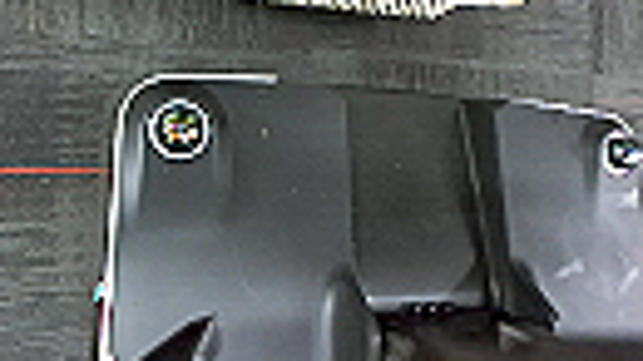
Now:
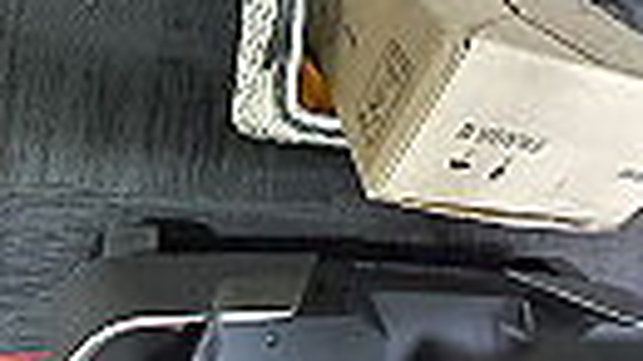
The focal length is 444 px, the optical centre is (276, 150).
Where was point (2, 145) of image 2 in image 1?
[49, 7]
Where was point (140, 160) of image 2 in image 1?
[157, 19]
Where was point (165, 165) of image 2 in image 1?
[176, 23]
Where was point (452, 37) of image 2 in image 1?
out of view
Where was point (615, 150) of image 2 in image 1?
out of view
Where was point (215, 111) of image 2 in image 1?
out of view
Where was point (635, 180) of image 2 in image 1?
out of view
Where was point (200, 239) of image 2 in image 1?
hidden
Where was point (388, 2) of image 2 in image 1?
out of view
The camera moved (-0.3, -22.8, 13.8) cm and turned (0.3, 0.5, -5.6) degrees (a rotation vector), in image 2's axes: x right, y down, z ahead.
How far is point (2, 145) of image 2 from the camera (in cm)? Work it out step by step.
Match in image 1: (49, 7)
Lens distortion: small
Corrected for the turn = (49, 7) rotated by (-0.3, -0.5, 5.6) degrees = (60, -13)
Parallax in y = -13 - 145 = -158 px
Pixels from centre = -13 - 150 = -163 px
Depth = (focal length * move down - pixels from centre * move ahead) / parallax = (444 * (-22.8) - (-163) * 13.8) / (-158) = (-10123.2 - (-2249.4)) / (-158) = -7873.8 / (-158) = 49.8 cm
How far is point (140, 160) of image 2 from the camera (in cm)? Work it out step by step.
Match in image 1: (157, 19)
Lens distortion: small
Corrected for the turn = (157, 19) rotated by (-0.3, -0.5, 5.6) degrees = (166, 10)
Parallax in y = 10 - 160 = -150 px
Pixels from centre = 10 - 150 = -140 px
Depth = (focal length * move down - pixels from centre * move ahead) / parallax = (444 * (-22.8) - (-140) * 13.8) / (-150) = (-10123.2 - (-1932)) / (-150) = -8191.2 / (-150) = 54.6 cm
